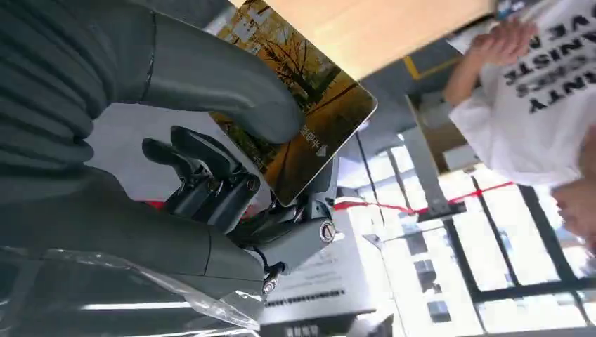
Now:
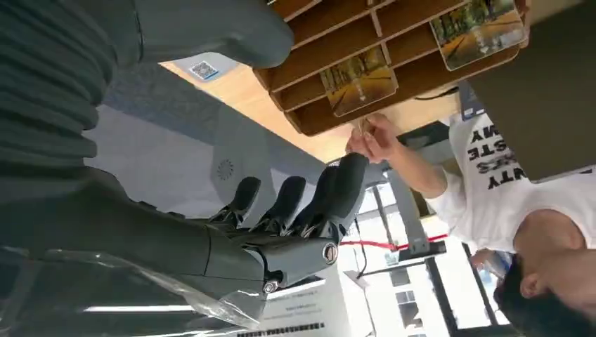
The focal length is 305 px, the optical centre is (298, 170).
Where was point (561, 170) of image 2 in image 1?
out of view
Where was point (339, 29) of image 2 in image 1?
out of view
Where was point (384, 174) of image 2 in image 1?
[399, 136]
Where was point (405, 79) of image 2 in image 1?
out of view
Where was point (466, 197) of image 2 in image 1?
[500, 117]
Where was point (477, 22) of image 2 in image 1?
out of view
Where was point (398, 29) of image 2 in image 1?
out of view
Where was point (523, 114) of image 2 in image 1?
out of view
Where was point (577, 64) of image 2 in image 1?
out of view
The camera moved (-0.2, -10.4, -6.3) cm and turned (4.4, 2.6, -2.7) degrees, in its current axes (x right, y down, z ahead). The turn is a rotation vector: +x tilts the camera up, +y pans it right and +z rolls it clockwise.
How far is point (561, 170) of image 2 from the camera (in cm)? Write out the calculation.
Same point in image 1: out of view, so can't triangulate
Depth by eye ≈ 27.6 cm
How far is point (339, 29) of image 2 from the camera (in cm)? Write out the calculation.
Same point in image 1: out of view, so can't triangulate
Depth by eye ≈ 24.2 cm
